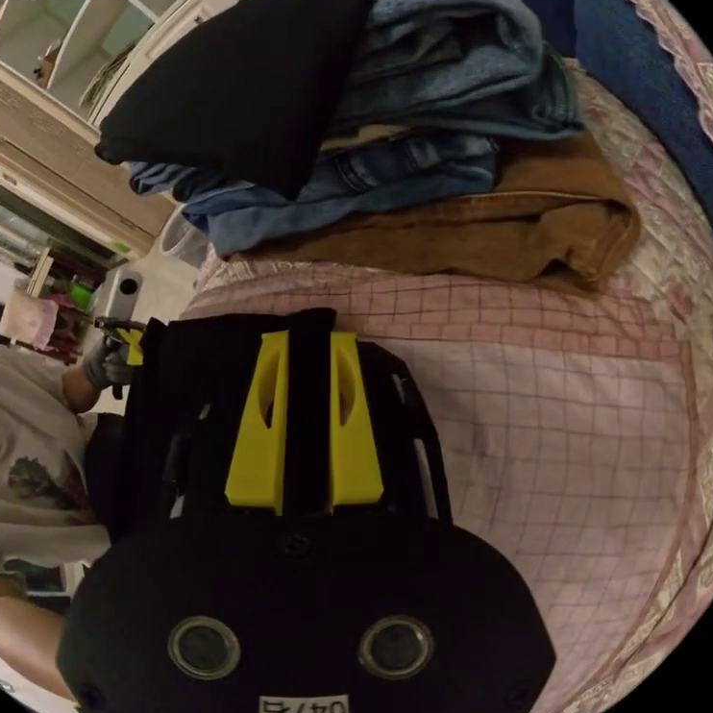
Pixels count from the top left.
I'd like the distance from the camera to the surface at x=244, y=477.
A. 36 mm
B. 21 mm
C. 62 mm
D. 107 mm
C
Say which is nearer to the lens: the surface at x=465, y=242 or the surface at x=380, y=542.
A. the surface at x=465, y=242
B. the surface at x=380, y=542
B
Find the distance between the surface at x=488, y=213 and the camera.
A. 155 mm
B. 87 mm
A
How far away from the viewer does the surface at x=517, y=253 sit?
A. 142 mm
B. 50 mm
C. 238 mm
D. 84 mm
A
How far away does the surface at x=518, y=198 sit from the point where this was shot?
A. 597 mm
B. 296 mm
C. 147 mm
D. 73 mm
C
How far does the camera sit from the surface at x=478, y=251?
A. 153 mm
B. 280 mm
A
